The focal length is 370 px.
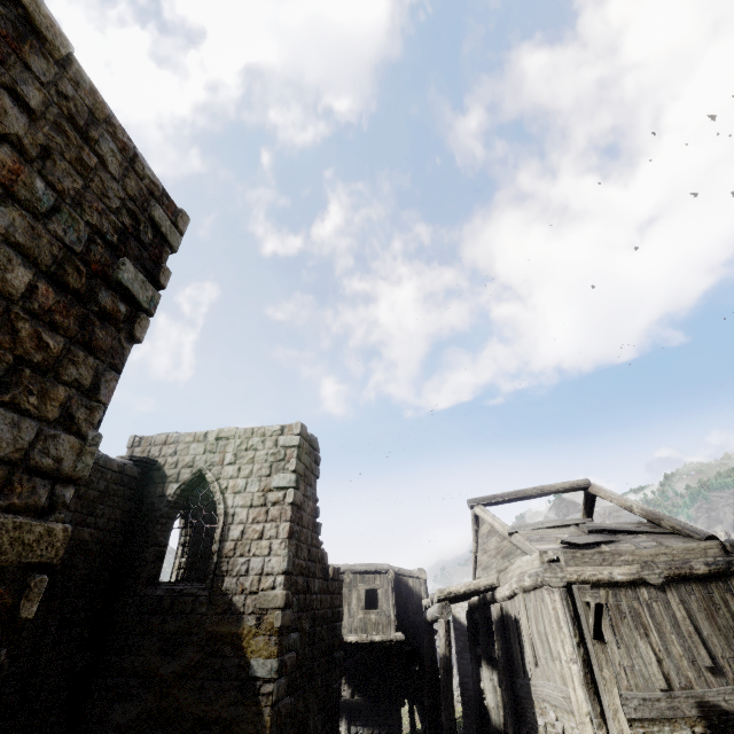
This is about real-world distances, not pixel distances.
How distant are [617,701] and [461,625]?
2342 centimetres

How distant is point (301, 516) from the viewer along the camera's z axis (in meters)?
10.7

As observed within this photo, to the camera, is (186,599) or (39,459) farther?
(186,599)

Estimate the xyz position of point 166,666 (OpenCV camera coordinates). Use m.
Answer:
(-4.74, 7.10, 8.69)

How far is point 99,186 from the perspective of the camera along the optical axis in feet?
13.6

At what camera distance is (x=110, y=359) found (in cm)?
409

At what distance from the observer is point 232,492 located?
10.6 metres

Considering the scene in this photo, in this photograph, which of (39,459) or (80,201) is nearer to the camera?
(39,459)

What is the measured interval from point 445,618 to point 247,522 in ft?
26.9

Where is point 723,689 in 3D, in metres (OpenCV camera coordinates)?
(7.82, 7.09, 8.05)

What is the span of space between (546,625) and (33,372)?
38.7ft

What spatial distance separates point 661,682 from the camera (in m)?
8.12

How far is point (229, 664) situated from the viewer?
27.8ft

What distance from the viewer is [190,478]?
1109 centimetres

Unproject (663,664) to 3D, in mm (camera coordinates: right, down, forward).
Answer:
(6772, 6798, 8383)

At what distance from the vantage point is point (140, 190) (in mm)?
4801

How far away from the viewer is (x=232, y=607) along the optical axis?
9.09 meters

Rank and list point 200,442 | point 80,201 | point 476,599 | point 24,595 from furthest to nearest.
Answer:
point 476,599, point 200,442, point 80,201, point 24,595

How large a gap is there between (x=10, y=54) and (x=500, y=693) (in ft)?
61.8

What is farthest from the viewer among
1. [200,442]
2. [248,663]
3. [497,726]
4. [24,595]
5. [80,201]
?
[497,726]

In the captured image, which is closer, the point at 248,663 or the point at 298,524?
the point at 248,663

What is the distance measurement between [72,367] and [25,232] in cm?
127

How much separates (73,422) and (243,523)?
754 centimetres
